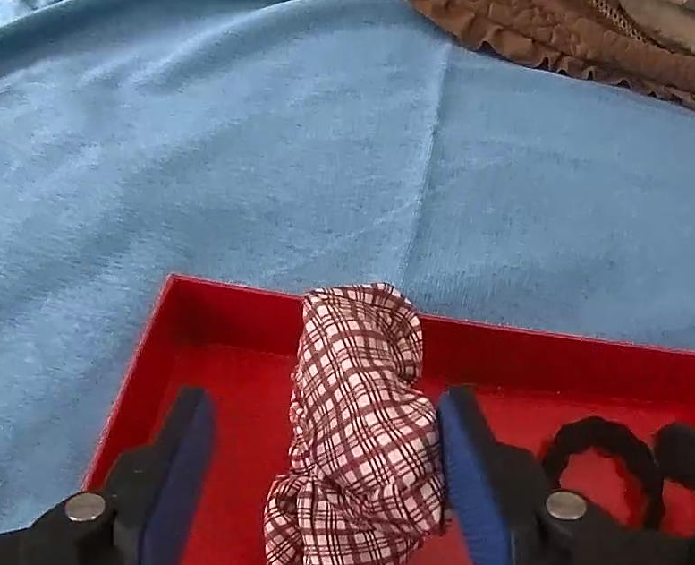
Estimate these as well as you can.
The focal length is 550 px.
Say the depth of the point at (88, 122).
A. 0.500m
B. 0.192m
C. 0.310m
C

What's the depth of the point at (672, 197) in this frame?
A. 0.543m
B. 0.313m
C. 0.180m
B

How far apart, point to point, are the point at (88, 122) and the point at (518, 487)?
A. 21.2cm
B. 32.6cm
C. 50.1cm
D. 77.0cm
B

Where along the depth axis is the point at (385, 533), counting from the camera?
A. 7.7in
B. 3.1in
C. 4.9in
C

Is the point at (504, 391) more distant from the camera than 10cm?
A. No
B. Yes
B

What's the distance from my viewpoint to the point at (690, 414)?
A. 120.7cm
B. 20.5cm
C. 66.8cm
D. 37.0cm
B

